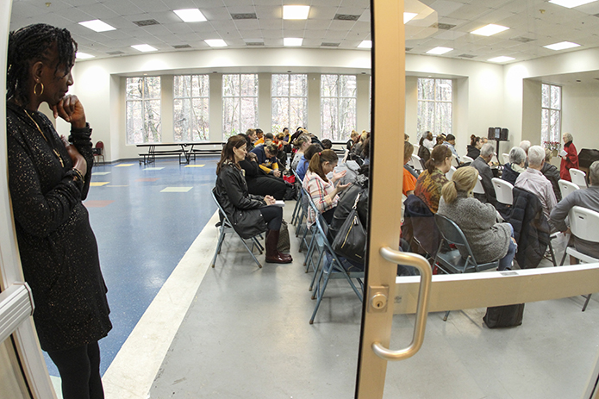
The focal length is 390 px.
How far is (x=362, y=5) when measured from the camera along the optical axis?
8875 millimetres

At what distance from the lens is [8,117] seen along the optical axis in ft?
3.42

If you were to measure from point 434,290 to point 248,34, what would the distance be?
12551 millimetres

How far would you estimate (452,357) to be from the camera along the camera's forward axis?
1.02 m

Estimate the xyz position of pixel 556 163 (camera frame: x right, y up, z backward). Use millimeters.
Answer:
(728, 103, -1098)

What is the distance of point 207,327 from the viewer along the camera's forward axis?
253 centimetres

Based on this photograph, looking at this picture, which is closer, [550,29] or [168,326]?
[550,29]

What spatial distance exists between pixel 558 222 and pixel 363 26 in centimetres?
1079

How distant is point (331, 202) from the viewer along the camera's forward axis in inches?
137

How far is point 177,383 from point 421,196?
1.64m

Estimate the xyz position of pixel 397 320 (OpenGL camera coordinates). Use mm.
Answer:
(237, -291, -933)

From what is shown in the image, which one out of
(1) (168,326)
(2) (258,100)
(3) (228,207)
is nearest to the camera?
(1) (168,326)

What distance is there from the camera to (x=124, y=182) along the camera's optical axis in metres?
9.26

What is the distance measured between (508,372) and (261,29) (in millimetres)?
11920

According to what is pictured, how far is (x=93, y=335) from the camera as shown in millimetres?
1266

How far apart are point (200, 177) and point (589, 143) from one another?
9401 mm

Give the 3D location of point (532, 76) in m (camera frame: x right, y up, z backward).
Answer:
(0.67, 0.35, -1.11)

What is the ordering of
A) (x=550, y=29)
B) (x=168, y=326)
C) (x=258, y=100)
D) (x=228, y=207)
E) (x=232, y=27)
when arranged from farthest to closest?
(x=258, y=100)
(x=232, y=27)
(x=228, y=207)
(x=168, y=326)
(x=550, y=29)

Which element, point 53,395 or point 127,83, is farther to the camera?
point 127,83

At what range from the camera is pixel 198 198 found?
7.04 meters

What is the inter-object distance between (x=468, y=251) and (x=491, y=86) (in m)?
0.56

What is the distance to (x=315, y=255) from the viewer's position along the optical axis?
12.9 ft

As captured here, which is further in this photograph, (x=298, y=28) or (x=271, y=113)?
(x=271, y=113)
